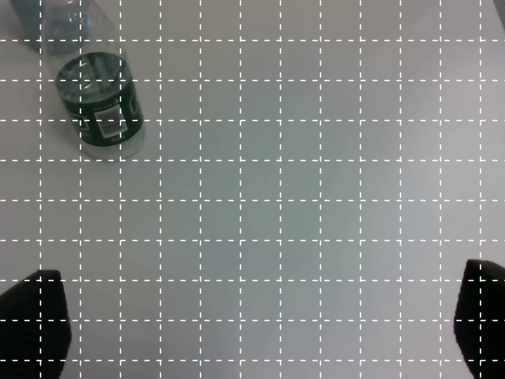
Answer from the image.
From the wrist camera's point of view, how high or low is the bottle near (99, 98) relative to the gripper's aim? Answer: up: 0.5 centimetres
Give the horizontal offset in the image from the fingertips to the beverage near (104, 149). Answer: left: 12.3 centimetres
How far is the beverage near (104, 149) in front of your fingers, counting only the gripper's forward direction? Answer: 27.4 centimetres
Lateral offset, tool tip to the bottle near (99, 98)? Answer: left: 11.3 centimetres
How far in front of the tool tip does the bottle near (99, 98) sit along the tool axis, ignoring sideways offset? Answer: 24.7 centimetres
